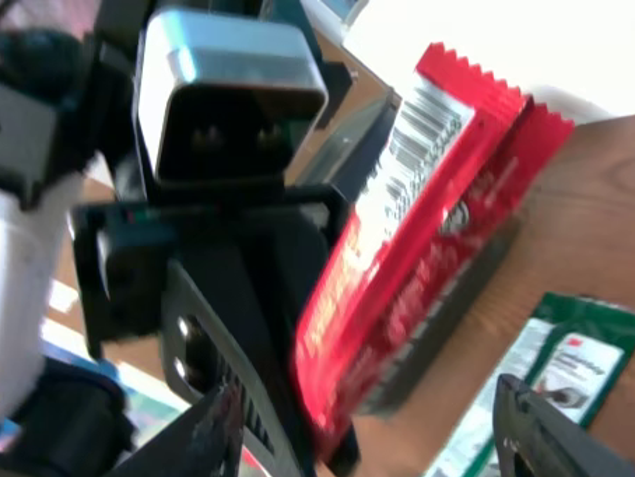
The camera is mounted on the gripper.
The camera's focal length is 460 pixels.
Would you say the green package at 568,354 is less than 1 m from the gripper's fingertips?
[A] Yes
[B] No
A

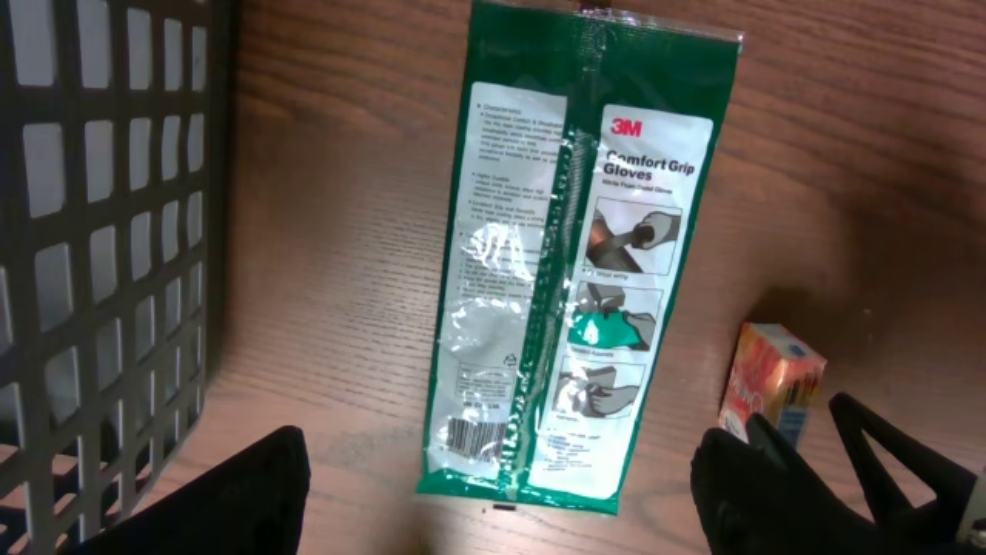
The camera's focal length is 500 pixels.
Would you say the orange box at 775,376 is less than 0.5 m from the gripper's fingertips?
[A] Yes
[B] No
A

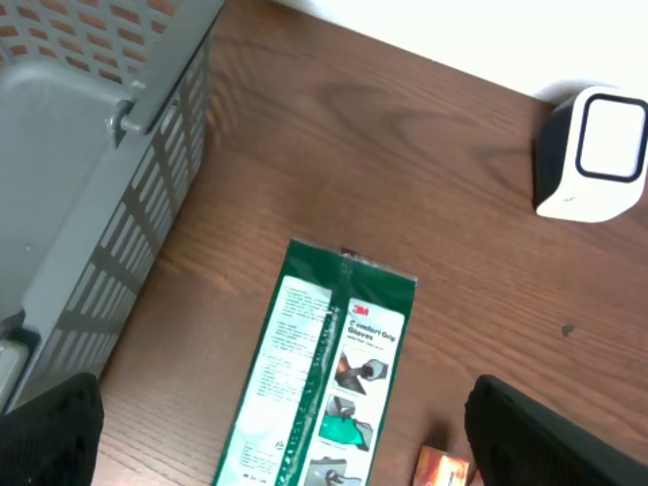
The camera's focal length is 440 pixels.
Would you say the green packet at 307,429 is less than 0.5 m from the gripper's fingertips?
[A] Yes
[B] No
A

